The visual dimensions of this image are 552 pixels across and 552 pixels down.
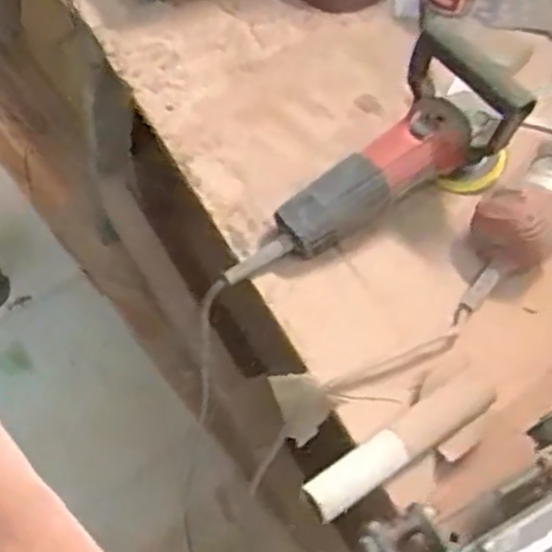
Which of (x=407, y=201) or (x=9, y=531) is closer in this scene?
(x=9, y=531)

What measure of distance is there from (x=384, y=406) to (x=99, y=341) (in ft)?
2.865

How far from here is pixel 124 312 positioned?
1441 millimetres

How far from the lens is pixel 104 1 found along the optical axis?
0.904 meters

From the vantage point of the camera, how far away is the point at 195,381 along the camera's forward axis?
1.372m

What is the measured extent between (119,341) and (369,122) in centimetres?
77.1

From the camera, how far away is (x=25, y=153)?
1562mm

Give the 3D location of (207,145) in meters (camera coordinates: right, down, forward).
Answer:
(-0.076, -0.143, 0.813)

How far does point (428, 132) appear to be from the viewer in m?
0.722

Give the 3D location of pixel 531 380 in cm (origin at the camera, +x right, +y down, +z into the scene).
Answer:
(22.6, 9.2, 70.6)

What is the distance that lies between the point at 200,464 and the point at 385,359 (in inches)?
28.57

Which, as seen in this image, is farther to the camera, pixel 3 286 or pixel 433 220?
pixel 3 286

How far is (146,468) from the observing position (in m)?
1.348

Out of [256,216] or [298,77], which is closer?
[256,216]

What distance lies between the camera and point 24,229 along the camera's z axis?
5.057 ft

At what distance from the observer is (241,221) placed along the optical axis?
761 millimetres

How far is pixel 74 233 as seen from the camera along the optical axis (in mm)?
1503

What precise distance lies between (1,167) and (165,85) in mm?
857

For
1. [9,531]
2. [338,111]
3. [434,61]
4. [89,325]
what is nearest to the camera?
[9,531]

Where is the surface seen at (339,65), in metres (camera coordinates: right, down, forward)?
(0.073, -0.248, 0.886)

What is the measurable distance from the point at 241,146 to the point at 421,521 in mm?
511

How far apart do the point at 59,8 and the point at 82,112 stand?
0.834 feet

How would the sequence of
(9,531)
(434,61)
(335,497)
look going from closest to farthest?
(9,531) < (335,497) < (434,61)
